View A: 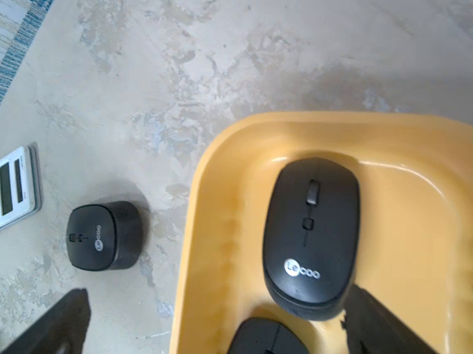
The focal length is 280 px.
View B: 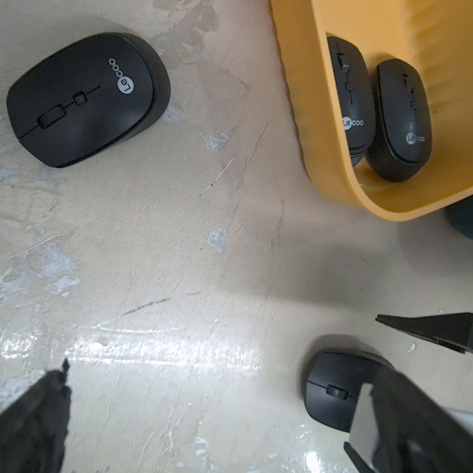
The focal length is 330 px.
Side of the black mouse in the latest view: right.
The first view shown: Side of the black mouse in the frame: right.
